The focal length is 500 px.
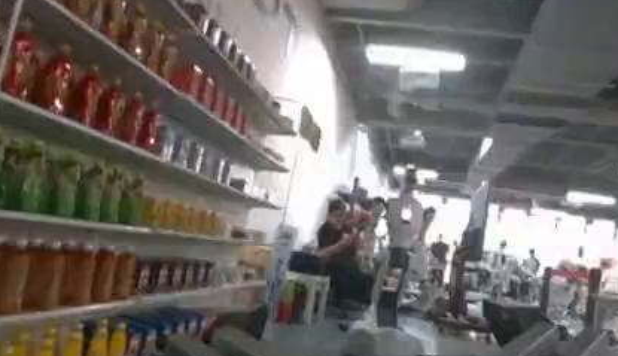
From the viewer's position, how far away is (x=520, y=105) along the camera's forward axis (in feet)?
22.697

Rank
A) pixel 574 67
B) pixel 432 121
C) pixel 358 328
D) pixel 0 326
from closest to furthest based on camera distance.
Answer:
1. pixel 0 326
2. pixel 358 328
3. pixel 574 67
4. pixel 432 121

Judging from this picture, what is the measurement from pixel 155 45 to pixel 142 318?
134.4cm

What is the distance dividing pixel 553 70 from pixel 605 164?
132.09 inches

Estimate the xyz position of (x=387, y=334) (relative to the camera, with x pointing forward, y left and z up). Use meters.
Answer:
(3.476, -0.570, -1.125)

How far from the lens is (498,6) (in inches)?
215.48

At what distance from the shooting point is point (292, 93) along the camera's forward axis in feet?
16.363

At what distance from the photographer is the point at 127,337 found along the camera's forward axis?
2307mm

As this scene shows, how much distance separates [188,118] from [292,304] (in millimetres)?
2794

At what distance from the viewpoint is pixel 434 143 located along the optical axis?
8663mm

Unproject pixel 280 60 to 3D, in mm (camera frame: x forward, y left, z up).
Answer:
(4542, 245, 1057)

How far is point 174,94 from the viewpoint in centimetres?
226.9

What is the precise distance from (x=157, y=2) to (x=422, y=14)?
13.930ft

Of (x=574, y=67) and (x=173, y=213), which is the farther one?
(x=574, y=67)

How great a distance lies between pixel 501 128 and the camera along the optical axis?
7788 millimetres

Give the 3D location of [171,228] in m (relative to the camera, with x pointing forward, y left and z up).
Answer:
(2.623, 0.703, -0.264)

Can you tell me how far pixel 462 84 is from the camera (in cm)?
721.7

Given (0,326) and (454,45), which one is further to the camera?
(454,45)

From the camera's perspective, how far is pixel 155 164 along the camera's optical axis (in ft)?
7.792

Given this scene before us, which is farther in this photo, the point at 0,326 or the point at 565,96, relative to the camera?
the point at 565,96

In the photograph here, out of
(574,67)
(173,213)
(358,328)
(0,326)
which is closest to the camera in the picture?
(0,326)

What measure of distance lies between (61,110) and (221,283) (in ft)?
6.864

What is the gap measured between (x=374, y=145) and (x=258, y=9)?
511.0 cm
